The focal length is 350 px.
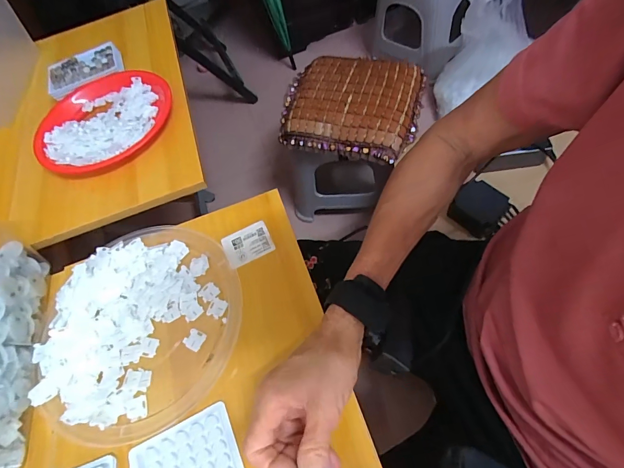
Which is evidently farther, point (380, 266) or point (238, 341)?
point (238, 341)

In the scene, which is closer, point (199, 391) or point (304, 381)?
point (304, 381)

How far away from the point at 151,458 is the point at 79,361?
5.10 inches

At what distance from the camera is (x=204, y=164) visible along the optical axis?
1.120 meters

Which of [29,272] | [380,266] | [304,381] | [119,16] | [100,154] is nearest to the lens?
[304,381]

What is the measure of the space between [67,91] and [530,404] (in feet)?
2.575

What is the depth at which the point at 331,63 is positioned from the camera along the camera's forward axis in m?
0.811

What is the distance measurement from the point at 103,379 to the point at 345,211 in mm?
705

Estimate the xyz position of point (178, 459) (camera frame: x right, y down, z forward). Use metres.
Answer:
(-0.123, 0.209, 0.329)

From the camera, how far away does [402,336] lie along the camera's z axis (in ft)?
1.045

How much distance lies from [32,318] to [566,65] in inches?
22.36

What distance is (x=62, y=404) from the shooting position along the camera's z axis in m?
0.353

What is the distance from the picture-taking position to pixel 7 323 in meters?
0.371

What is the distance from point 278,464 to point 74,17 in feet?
5.291

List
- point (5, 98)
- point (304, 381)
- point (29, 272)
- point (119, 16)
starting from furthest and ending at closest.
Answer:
point (119, 16), point (5, 98), point (29, 272), point (304, 381)

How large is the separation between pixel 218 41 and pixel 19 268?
1.269 meters

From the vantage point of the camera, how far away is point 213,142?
45.86 inches

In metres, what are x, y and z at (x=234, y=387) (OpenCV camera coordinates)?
(-0.077, 0.153, 0.353)

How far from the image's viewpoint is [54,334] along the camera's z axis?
0.387m

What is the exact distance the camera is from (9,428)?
34.3 cm

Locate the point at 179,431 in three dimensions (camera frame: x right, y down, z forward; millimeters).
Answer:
(-126, 189, 339)

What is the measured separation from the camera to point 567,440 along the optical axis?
11.42 inches
